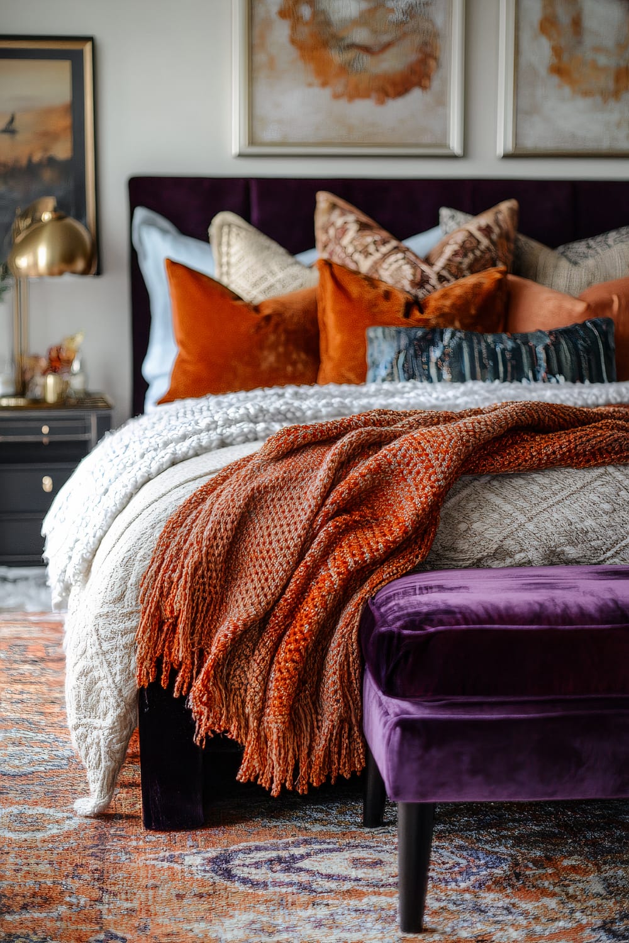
### For the patterned pillow at pixel [493, 356] and the white pillow at pixel [156, 282], which is farther from the camera?
The white pillow.

### Quick question, how long is the patterned pillow at pixel [493, 356]?
1.7 feet.

### Find the depth of the orange velvet pillow at pixel [396, 311].
10.2 feet.

### Quick check: how far is the orange velvet pillow at pixel [396, 311] from the patterned pillow at pixel [493, 356]?
0.9 feet.

